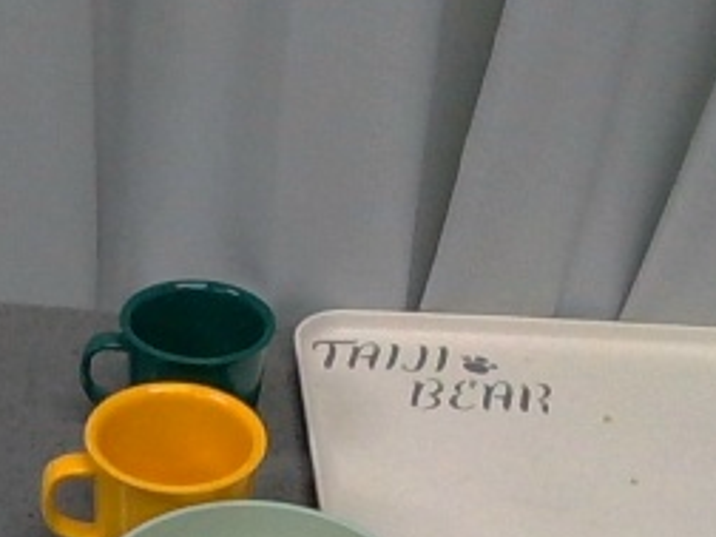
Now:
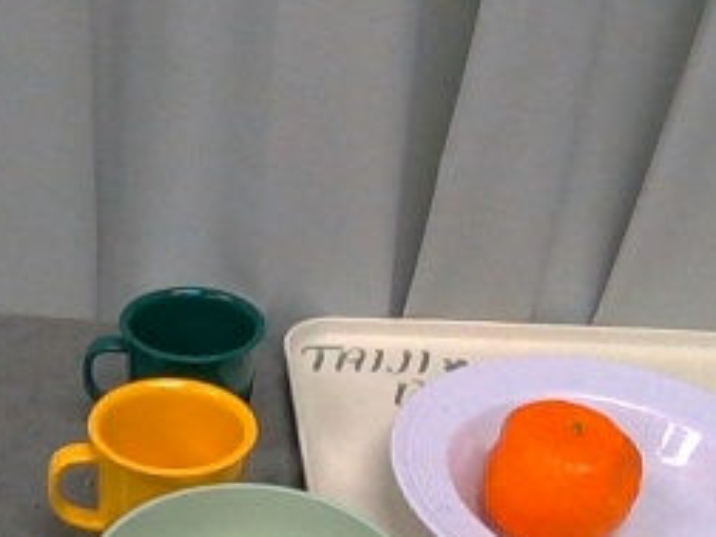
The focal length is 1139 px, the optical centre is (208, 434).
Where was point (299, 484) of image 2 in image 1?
[310, 494]
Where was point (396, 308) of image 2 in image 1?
[413, 299]
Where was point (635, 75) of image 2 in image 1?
[673, 57]
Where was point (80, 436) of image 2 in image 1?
[77, 443]
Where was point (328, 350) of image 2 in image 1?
[340, 345]
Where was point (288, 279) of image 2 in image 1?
[299, 267]
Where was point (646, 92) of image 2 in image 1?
[684, 75]
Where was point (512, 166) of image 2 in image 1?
[540, 153]
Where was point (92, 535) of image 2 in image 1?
out of view
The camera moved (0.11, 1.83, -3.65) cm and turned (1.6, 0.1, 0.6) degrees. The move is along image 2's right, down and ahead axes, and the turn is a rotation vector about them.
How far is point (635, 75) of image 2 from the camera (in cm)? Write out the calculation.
In image 1: (673, 57)
Lens distortion: small
With the camera's turn undone = (673, 57) rotated by (-1.6, -0.1, -0.6) degrees = (663, 87)
Disparity in x = 663 - 635 = 28 px
Pixels from centre = 663 - 208 = 455 px
Depth = (focal length * move right - pixels from centre * move ahead) / disparity = (1139 * 0.11 - 455 * (-3.65)) / 28 = (125.29 - (-1660.75)) / 28 = 1786.04 / 28 = 63.8 cm
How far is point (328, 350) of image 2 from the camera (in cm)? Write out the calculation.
In image 1: (340, 345)
Lens distortion: small
With the camera's turn undone = (340, 345) rotated by (-1.6, -0.1, -0.6) degrees = (337, 376)
Disparity in y = 376 - 350 = 26 px
Pixels from centre = 376 - 434 = -58 px
Depth = (focal length * move down - pixels from centre * move ahead) / disparity = (1139 * 1.83 - (-58) * (-3.65)) / 26 = (2084.37 - 211.7) / 26 = 1872.67 / 26 = 72.0 cm
